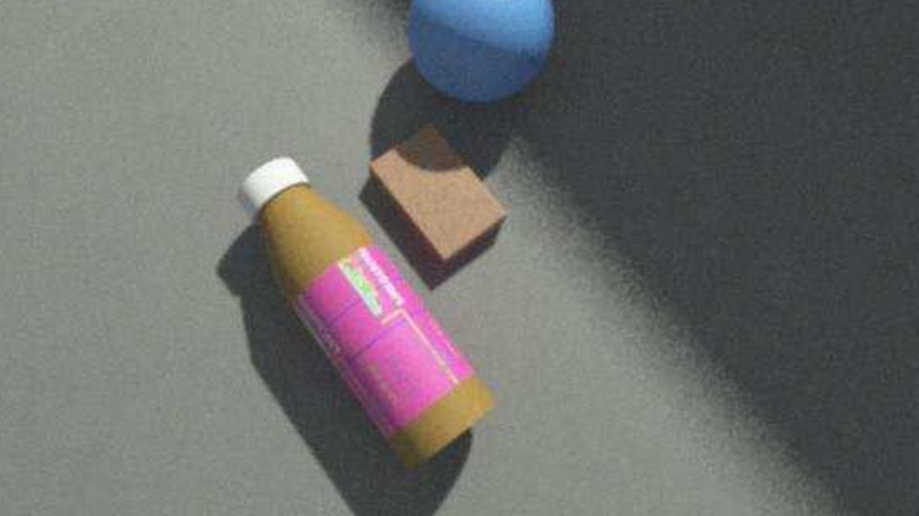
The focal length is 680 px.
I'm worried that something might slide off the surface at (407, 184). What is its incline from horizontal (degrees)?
0°.
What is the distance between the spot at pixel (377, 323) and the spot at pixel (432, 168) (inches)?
3.4 inches.
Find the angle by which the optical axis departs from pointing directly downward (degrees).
16°.
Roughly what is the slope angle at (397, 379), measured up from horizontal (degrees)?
16°.
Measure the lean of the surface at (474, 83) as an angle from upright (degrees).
10°.
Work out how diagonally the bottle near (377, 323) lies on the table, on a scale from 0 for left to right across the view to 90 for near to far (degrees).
52°.
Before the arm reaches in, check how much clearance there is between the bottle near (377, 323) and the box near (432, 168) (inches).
0.9 inches.
